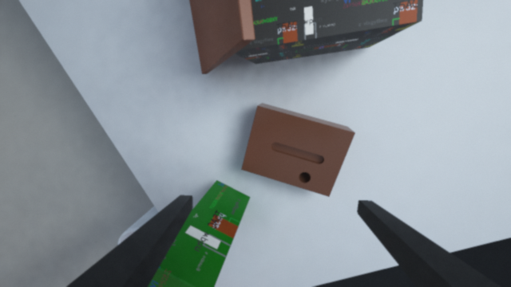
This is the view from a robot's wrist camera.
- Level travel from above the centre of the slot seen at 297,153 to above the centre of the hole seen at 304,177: 26 mm
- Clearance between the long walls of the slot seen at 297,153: 9 mm
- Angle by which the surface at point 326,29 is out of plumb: 90 degrees
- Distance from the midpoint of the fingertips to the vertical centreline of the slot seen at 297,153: 13 mm
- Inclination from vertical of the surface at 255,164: 90 degrees
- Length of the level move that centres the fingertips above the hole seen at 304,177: 30 mm
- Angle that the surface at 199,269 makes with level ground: 90 degrees
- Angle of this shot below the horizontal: 71 degrees
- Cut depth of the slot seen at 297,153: 5 mm
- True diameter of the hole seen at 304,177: 11 mm
